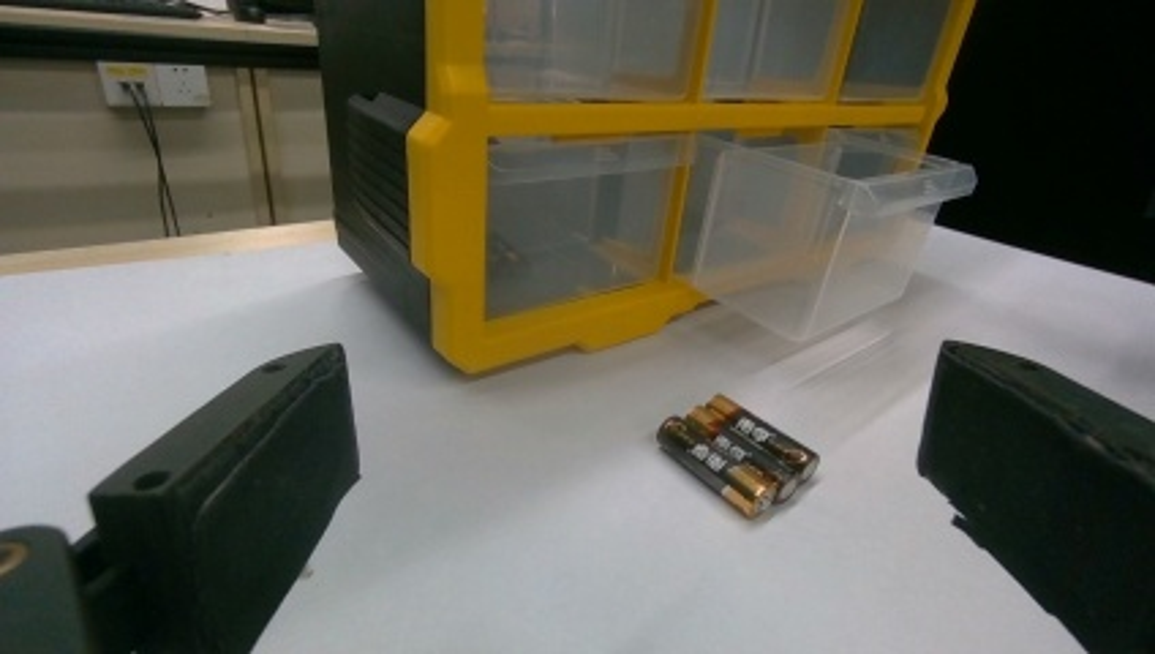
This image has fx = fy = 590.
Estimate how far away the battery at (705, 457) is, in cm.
22.5
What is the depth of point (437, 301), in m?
0.247
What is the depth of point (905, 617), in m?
0.182
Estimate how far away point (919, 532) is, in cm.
21.5
